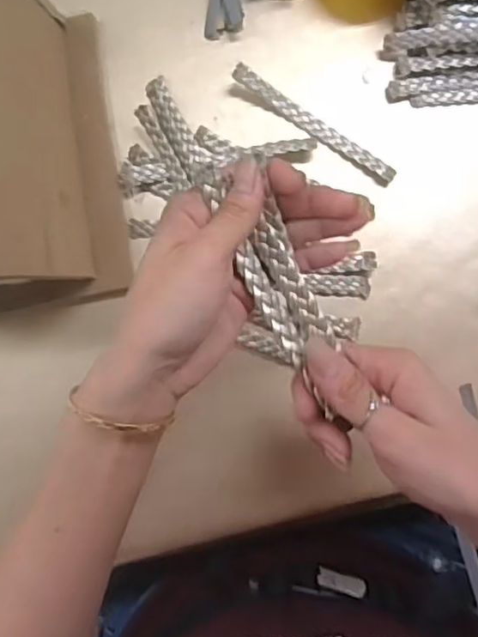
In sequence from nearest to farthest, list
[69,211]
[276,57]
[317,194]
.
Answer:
[317,194]
[69,211]
[276,57]

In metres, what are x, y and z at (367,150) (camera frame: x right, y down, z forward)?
(0.092, -0.121, 0.427)

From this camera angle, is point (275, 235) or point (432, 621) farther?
point (432, 621)

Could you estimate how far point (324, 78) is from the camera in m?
0.429

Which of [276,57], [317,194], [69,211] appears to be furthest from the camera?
[276,57]

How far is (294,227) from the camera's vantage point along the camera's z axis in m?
0.300

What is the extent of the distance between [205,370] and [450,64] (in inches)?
11.41

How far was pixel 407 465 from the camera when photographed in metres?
0.286

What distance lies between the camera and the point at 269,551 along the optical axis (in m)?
0.456

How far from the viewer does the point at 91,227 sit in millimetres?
411

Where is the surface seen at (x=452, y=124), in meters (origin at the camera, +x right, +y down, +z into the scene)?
(0.154, -0.141, 0.432)

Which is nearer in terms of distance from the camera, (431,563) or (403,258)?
(403,258)

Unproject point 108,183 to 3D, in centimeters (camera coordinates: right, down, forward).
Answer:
(-9.2, -9.6, 41.3)

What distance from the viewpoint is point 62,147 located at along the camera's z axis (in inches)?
15.13

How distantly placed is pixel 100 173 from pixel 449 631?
36.6 centimetres

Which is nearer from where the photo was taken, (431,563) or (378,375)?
(378,375)

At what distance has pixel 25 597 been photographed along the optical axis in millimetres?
312

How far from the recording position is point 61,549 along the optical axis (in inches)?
12.17

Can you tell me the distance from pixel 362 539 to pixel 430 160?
0.910ft

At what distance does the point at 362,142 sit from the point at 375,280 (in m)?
0.100

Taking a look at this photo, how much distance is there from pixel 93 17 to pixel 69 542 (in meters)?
0.349

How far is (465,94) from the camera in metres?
0.428

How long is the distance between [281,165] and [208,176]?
0.115ft
